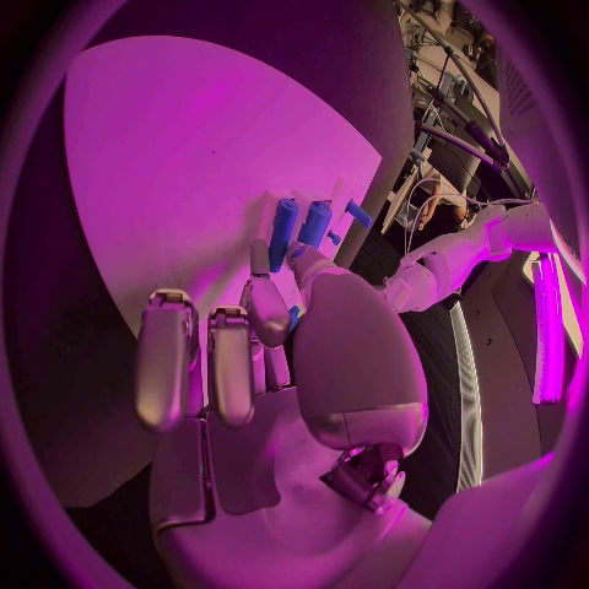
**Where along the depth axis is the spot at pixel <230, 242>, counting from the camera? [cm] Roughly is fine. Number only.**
12

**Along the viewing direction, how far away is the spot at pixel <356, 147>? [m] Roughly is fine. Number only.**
0.17

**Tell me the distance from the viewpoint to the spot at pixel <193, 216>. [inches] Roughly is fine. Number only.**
3

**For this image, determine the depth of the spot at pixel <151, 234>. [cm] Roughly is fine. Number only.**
7

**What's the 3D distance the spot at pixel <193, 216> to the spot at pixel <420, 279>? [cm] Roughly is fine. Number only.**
41

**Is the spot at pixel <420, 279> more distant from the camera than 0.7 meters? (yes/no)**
no

